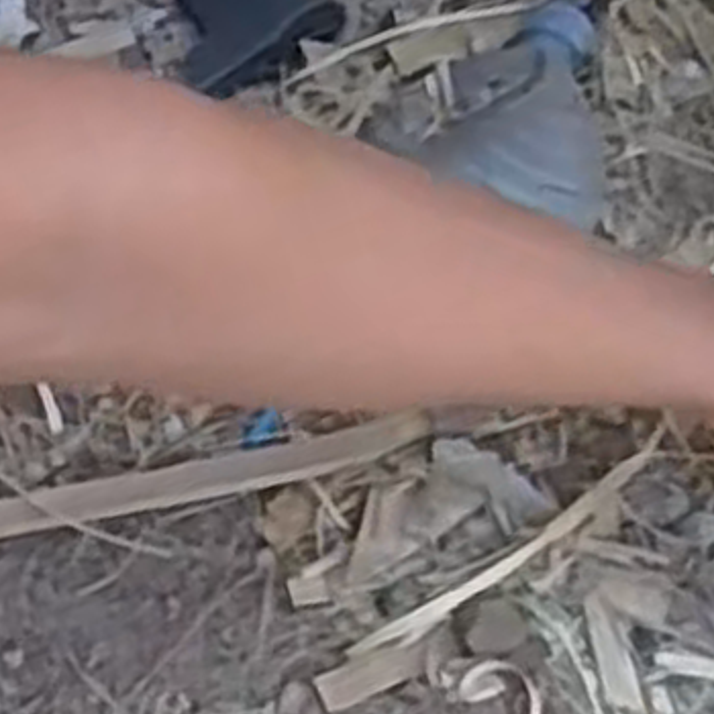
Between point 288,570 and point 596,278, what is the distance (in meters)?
0.208

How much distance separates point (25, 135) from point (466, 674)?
1.082ft

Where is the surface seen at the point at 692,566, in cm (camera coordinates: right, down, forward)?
(12.6, 7.9, 59.6)

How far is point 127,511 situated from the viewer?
586mm

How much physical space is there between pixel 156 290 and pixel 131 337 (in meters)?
0.015

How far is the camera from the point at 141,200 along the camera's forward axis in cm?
32.5

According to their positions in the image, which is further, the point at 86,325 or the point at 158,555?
the point at 158,555

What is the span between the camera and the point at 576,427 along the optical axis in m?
0.630

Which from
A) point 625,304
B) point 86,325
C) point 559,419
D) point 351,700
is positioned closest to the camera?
point 86,325

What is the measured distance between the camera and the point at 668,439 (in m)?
0.617

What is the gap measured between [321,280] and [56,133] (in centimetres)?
8.6

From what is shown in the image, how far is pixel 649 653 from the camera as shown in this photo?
1.881ft

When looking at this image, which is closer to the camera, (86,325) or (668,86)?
(86,325)

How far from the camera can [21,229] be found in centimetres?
30.1

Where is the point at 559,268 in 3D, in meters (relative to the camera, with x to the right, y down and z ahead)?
(0.055, -0.024, 0.424)

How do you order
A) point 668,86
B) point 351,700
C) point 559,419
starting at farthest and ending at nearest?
point 668,86 → point 559,419 → point 351,700

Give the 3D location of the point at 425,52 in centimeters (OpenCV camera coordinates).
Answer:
(3.1, -13.7, 69.2)

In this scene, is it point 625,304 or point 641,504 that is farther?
point 641,504

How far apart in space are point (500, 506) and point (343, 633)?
3.00 inches

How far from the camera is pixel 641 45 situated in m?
0.708

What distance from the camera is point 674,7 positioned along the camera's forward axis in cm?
71.5

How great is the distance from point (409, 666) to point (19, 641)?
0.146 m

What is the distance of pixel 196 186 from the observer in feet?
1.098
